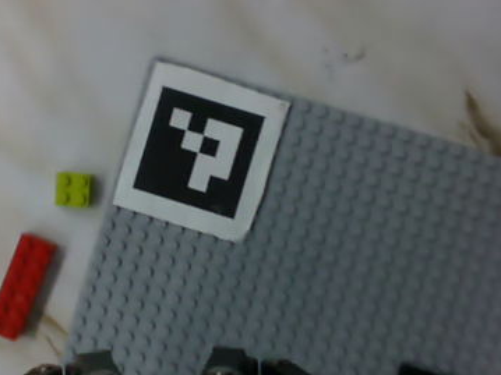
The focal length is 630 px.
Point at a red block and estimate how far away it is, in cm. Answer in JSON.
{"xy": [21, 283], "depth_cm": 29.4}
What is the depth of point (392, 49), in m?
0.293
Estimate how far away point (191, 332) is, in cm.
29.7
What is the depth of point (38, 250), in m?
0.294
